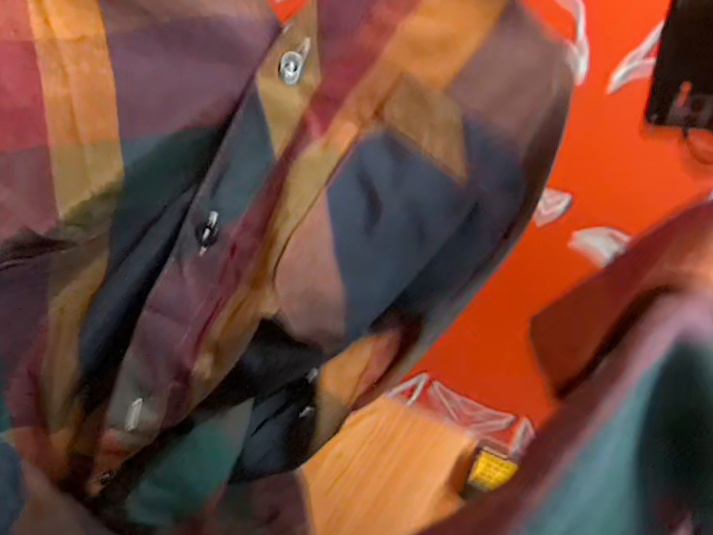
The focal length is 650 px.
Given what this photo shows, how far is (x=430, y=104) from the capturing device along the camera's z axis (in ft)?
1.089

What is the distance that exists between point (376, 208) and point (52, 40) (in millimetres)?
178

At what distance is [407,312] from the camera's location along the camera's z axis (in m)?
0.366

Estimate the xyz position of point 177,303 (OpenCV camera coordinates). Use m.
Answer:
(-0.094, 0.018, 0.328)

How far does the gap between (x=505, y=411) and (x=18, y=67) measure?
0.713m

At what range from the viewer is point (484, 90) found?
332 mm

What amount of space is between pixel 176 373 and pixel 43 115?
0.137 meters

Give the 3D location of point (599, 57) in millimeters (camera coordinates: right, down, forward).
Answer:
(241, -197, 757)

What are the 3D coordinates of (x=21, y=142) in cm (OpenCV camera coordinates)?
(-16.3, -5.7, 29.9)

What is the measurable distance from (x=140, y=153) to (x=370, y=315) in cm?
13.9

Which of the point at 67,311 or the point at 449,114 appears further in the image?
the point at 67,311

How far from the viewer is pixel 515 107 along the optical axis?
0.331 meters

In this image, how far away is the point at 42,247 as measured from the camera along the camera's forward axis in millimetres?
321

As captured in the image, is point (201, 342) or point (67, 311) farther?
point (67, 311)

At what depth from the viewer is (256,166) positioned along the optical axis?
0.332 metres

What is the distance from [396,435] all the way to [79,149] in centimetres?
53.6

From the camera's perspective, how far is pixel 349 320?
32.3 cm

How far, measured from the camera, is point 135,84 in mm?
321

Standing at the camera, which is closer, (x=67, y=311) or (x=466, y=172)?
(x=466, y=172)

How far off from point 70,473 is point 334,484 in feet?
1.004

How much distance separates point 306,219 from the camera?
31.7cm
